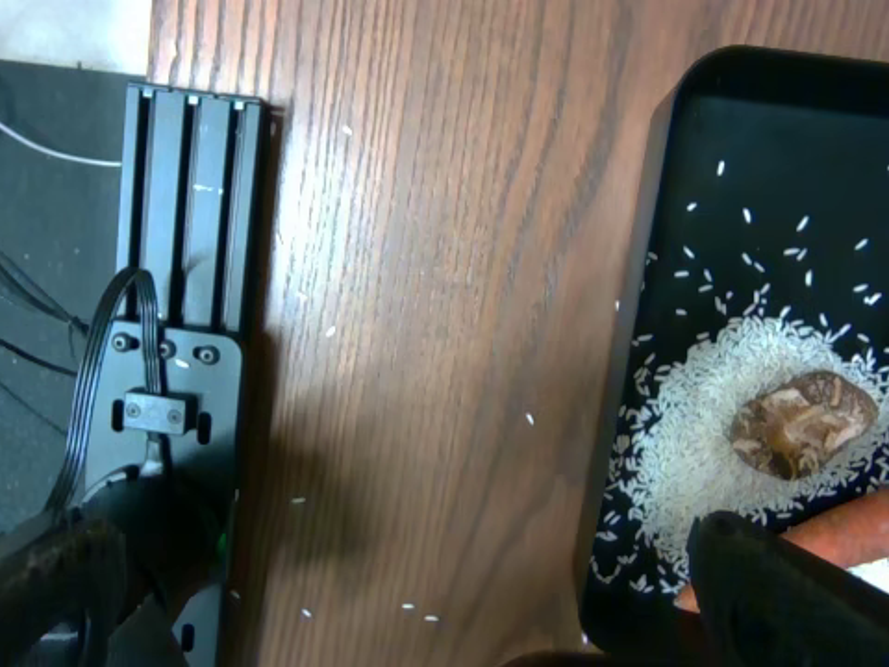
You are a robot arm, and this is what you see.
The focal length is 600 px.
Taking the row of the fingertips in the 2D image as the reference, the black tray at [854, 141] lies above it.
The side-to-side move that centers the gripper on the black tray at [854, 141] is 20.2 cm right.
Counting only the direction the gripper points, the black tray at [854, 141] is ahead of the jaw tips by 21.0 cm.
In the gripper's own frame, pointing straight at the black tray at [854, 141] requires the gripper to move up.
